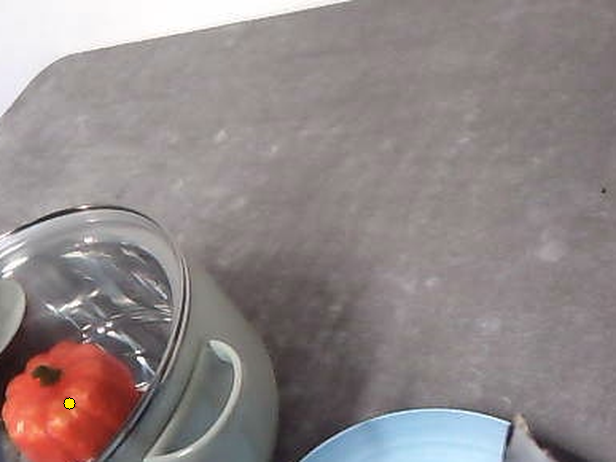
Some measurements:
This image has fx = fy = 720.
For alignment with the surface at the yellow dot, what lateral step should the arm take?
Left 4.2 inches
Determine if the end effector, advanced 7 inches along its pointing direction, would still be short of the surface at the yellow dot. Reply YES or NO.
YES
